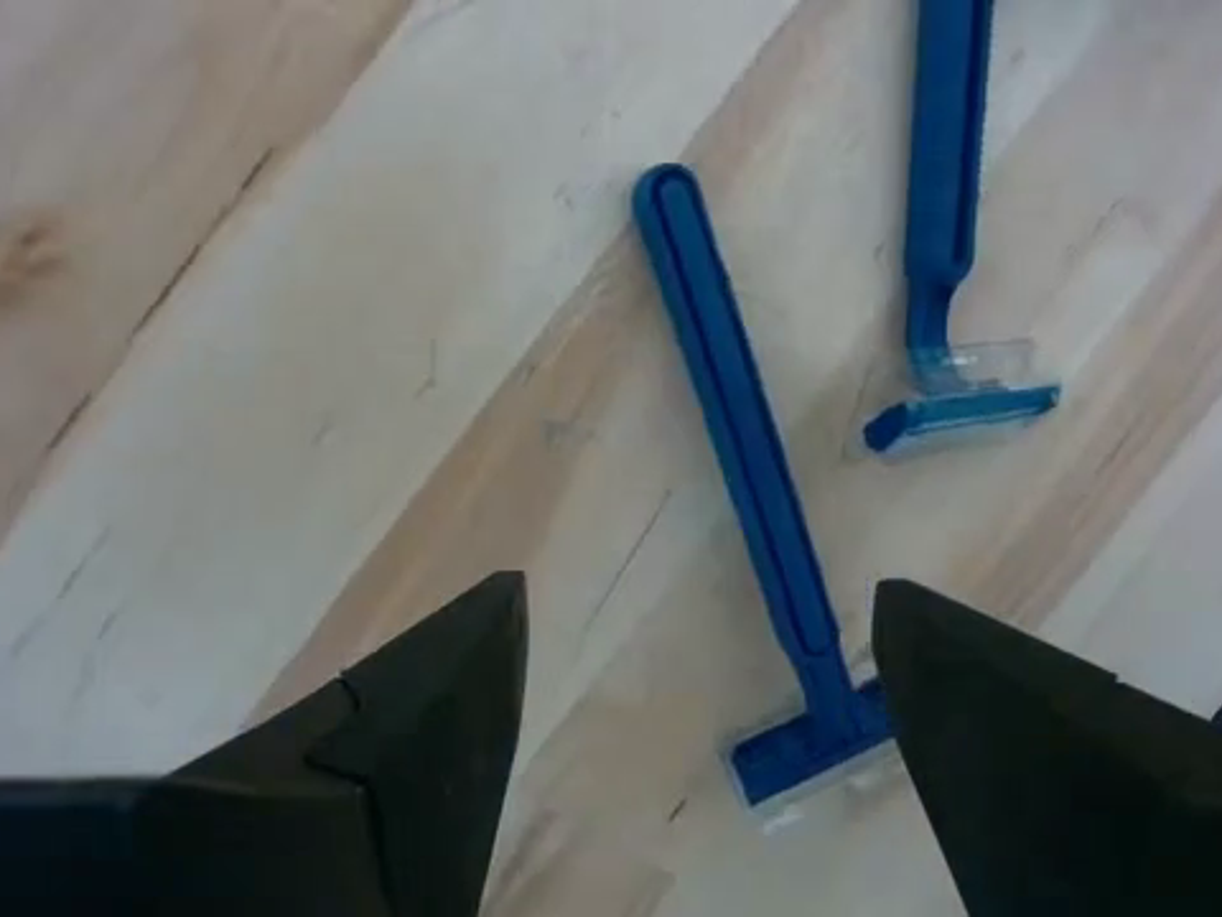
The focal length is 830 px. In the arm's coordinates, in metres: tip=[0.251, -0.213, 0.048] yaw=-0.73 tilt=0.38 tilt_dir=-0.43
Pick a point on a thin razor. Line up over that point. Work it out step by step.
Thin razor: at (754, 533)
Going straight down, the gripper lands at: (605, 525)
Error right in the picture ≈ 0.023 m
Error up in the picture ≈ -0.001 m
Picture right, in the arm's axes = (cos(yaw), sin(yaw)) = (cos(-0.73), sin(-0.73)) = (0.745, -0.667)
Picture up, in the arm's axes = (-sin(yaw), cos(yaw)) = (0.667, 0.745)
Move = error right × picture right + error up × picture up = 0.023 × (0.745, -0.667) + (-0.001) × (0.667, 0.745) = (0.016, -0.016) m
Target = tip + move = (0.251, -0.213) + (0.016, -0.016) = (0.267, -0.229) m
Length of the move = √(0.016² + (-0.016)²) = 0.023 m
Already lined up (within 0.02 m)? 0.023 ≥ 0.02, so no
